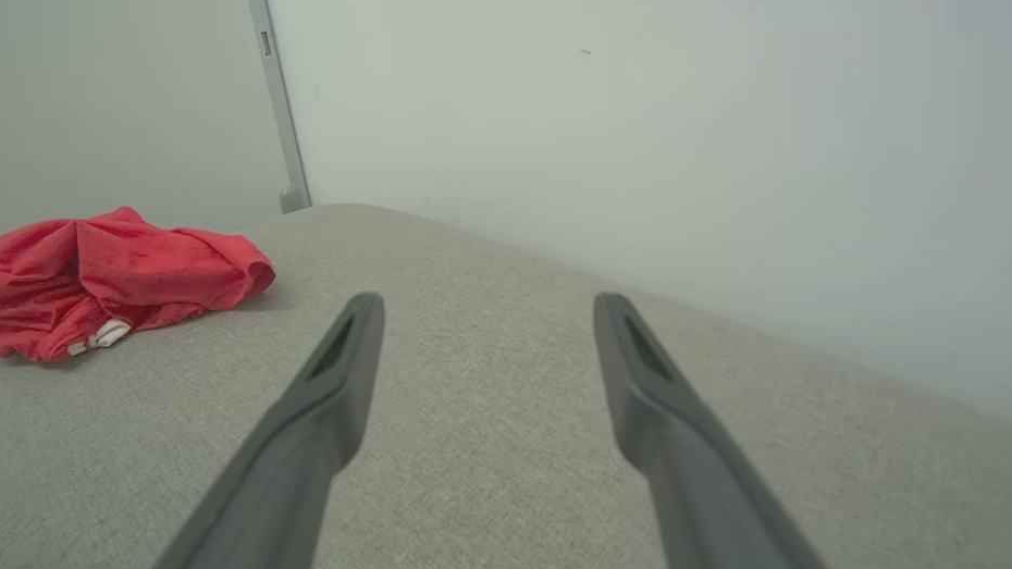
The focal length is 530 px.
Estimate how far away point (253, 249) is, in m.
0.40
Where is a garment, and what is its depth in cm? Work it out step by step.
Location: (73, 274)
Opposite edges: (85, 220), (121, 337)
Size in the image = √((121 − 85)² + (337 − 220)²) = 122 px
Physical size ≈ 8.8 cm
Depth = focal length × physical size ÷ size in the image = 530 × 8.8 ÷ 122 = 38.2 cm
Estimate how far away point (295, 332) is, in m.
0.39
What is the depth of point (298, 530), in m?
0.07
